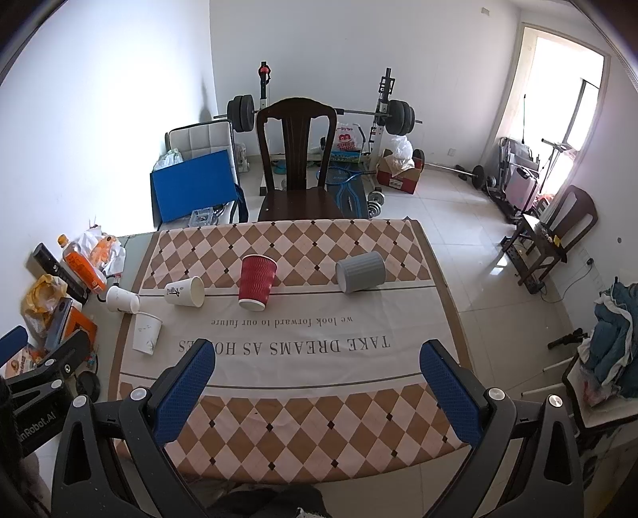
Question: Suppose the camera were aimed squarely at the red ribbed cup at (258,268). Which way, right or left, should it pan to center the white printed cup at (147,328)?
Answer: Left.

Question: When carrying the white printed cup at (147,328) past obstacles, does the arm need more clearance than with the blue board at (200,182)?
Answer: No.

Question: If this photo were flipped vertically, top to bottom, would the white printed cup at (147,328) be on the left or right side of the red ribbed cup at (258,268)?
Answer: Left.

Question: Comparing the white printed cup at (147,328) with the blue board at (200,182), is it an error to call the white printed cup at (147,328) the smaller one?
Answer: No.

